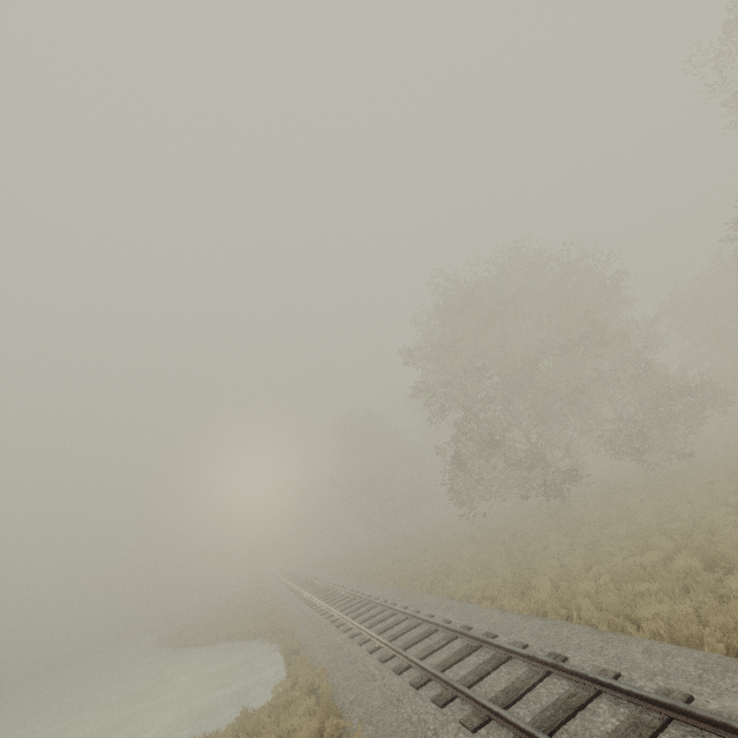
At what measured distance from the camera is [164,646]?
113 feet

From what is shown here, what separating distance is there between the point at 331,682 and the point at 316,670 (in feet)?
5.07

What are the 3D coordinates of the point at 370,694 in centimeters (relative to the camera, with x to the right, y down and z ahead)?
(4, 844, 956)

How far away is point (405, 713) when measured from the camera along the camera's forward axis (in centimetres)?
812

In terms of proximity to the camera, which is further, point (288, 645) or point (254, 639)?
point (254, 639)

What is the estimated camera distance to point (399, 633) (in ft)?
40.3

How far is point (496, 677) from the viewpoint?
25.8 feet

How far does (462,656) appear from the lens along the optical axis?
9164mm

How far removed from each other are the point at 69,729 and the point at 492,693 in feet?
92.7

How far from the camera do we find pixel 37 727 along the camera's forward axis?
25.1 m

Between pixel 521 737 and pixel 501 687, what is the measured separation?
170cm

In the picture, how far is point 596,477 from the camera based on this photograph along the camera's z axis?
1154 inches

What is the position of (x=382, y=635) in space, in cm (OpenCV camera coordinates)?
(46, 935, 1292)

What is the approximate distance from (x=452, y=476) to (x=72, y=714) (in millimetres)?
29972

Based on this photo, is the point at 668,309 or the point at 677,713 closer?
the point at 677,713

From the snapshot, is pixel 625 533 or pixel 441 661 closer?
pixel 441 661

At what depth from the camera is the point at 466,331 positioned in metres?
23.0

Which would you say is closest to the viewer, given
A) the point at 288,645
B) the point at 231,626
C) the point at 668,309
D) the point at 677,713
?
the point at 677,713

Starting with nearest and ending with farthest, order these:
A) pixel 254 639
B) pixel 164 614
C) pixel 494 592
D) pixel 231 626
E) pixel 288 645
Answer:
pixel 494 592 → pixel 288 645 → pixel 254 639 → pixel 231 626 → pixel 164 614

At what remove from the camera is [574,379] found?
2280cm
